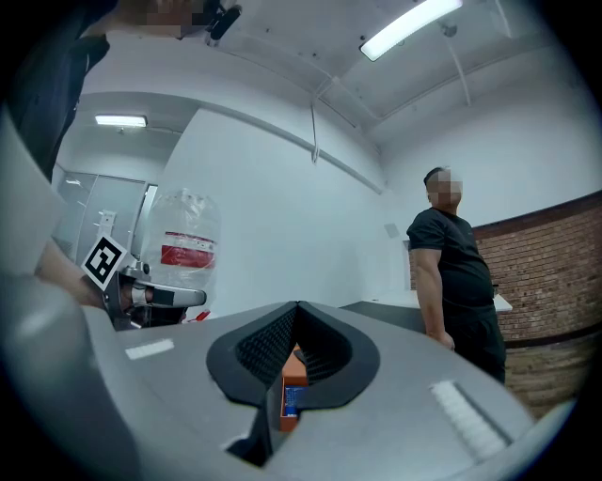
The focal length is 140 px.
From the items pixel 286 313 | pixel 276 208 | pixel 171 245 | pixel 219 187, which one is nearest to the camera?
pixel 286 313

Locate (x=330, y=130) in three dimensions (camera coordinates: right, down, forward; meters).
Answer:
(0.325, -1.153, 1.319)

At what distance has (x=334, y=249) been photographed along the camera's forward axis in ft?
3.62

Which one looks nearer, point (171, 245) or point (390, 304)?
point (171, 245)

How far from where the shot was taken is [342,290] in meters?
1.08

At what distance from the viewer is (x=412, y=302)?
94.1 cm

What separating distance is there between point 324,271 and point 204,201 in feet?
2.85

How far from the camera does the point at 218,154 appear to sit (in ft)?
2.33

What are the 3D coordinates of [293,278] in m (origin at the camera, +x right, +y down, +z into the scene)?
(-0.044, 0.272, 0.878)

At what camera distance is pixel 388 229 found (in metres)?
1.64

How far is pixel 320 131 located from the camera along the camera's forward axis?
47.81 inches

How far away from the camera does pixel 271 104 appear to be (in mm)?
948

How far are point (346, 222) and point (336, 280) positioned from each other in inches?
20.59

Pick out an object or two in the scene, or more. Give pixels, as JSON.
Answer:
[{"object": "tray", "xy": [293, 372]}]

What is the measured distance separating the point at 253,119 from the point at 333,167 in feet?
2.68

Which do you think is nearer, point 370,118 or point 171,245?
point 171,245

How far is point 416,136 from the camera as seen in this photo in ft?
4.59

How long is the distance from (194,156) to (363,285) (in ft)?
5.31
